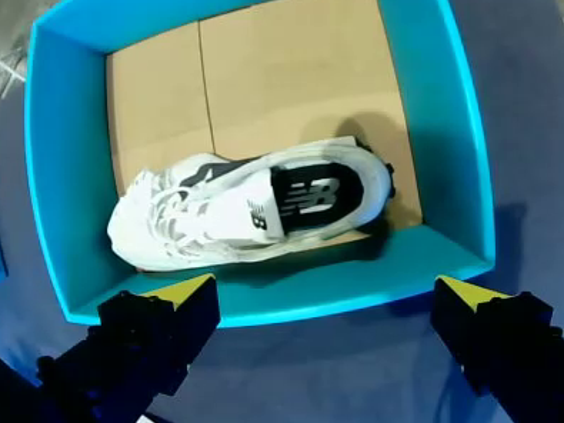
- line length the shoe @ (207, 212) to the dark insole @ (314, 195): 10 centimetres
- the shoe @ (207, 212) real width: 8 centimetres
